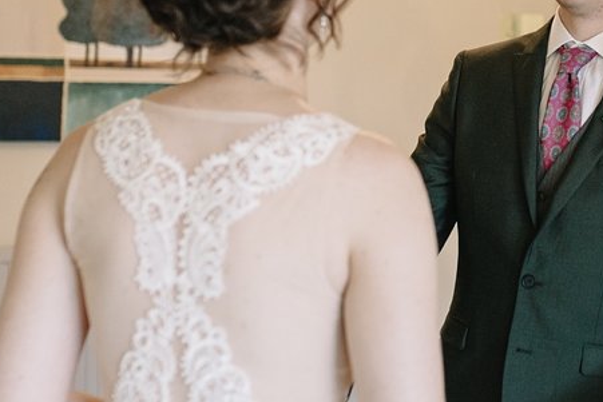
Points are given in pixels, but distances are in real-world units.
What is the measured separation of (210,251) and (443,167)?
0.94 meters

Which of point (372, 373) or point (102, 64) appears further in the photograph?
point (102, 64)

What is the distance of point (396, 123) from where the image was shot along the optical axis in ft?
16.4

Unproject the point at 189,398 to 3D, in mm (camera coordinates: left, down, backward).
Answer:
(116, 207, -1432)

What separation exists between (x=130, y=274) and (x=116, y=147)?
14 centimetres

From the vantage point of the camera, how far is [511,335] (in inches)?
82.3

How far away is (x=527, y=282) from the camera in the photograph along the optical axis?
2081mm

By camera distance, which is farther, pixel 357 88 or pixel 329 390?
pixel 357 88

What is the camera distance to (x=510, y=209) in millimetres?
2125

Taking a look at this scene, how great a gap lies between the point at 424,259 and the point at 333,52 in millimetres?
3635

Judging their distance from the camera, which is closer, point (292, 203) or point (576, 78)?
point (292, 203)

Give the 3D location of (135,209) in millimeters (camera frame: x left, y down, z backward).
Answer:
(171, 8, -1419)

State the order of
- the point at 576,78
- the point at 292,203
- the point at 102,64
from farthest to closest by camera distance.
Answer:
the point at 102,64 → the point at 576,78 → the point at 292,203

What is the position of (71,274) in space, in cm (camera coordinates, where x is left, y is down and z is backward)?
(25, 8, -149)

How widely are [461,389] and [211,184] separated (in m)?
0.90

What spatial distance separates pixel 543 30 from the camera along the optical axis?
7.54 ft

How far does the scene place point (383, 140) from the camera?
1.42 metres

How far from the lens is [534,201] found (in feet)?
6.88

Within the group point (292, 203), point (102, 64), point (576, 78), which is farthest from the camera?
point (102, 64)

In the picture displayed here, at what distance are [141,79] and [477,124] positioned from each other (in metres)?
2.66

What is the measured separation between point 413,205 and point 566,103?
88 cm

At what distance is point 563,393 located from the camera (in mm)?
2075

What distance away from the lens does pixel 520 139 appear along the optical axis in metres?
2.15
